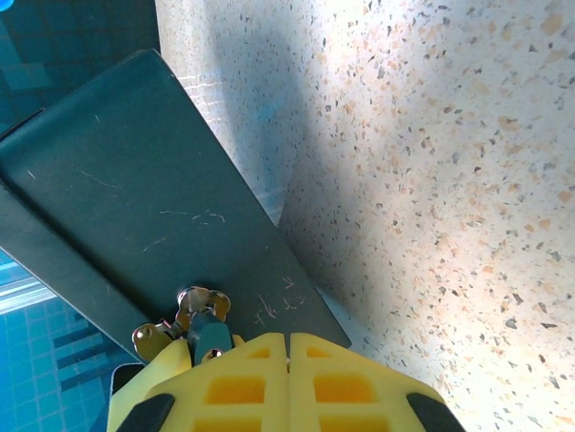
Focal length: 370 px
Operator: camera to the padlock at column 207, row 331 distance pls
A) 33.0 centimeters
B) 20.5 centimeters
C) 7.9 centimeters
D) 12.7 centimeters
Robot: D
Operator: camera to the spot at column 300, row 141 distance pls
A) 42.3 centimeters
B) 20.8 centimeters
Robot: B
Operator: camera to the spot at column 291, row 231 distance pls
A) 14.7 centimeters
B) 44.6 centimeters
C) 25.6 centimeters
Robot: C
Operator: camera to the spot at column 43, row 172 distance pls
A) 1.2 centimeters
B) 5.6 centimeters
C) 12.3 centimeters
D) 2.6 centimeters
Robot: C
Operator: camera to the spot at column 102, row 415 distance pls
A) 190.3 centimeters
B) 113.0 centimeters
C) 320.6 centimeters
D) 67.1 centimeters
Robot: D
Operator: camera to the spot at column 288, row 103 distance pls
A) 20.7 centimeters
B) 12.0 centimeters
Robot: A
